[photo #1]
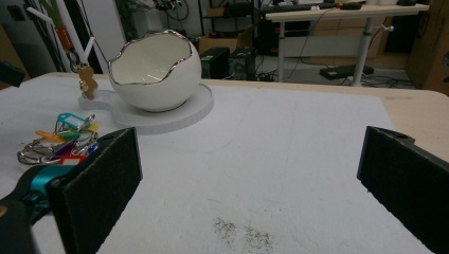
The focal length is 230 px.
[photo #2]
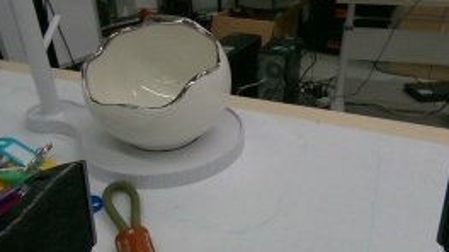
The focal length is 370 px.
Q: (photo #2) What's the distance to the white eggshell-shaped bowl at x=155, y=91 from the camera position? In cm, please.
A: 38.6 centimetres
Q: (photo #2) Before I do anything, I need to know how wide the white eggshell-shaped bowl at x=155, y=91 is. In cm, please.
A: 12.2 centimetres
